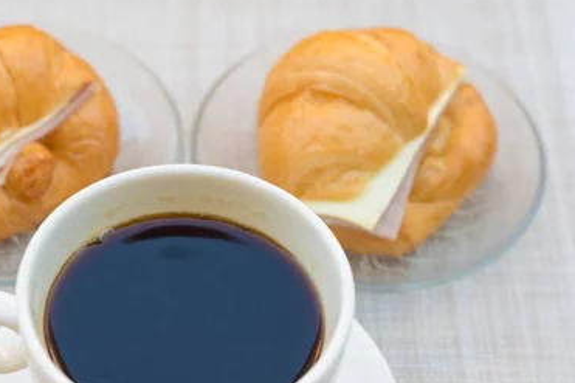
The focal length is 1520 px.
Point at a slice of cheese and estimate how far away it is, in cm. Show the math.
Pixel: (385, 179)
Edges: (347, 222), (461, 73)
Span in the image = √((461 - 347)² + (222 - 73)²) = 188 px
Actual span ≈ 7.2 cm
Depth = focal length · actual span / span in the image = 1520 · 7.2 / 188 = 58.2 cm
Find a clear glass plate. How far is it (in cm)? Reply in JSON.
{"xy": [3, 256], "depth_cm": 59.1}
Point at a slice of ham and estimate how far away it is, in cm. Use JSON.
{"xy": [8, 157], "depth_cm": 59.0}
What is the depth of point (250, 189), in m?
0.488
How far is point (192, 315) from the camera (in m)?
0.481
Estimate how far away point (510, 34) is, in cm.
68.2
